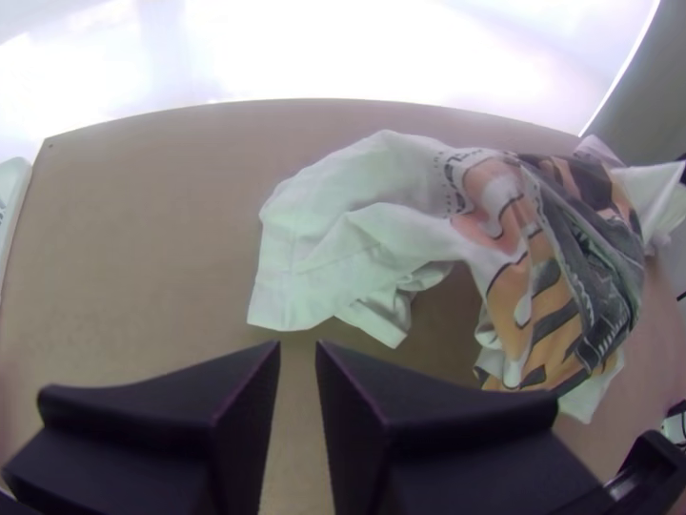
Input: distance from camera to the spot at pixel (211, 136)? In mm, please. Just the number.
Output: 367
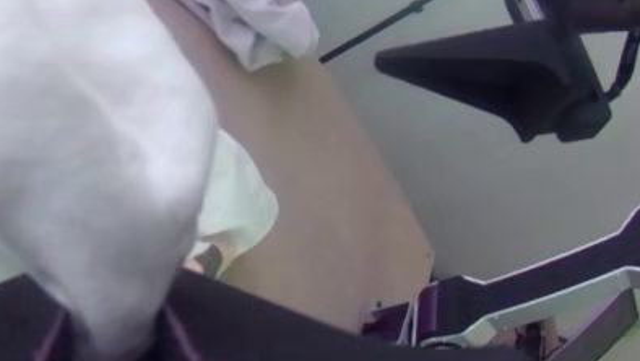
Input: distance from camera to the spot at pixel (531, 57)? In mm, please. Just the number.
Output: 223
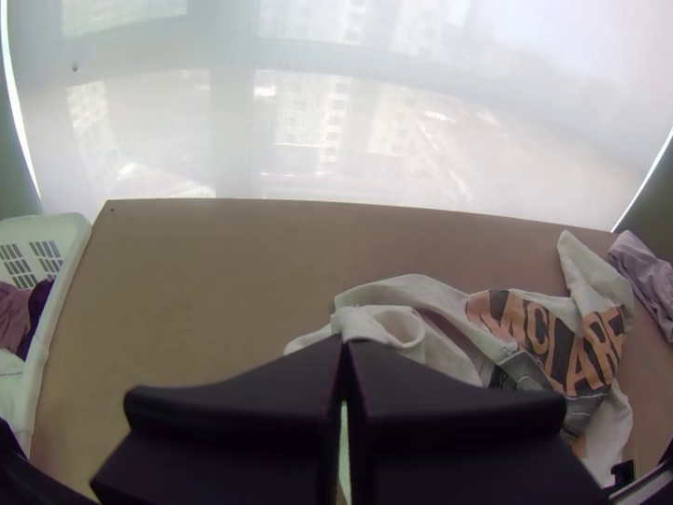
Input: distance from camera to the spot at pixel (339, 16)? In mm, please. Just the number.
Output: 446
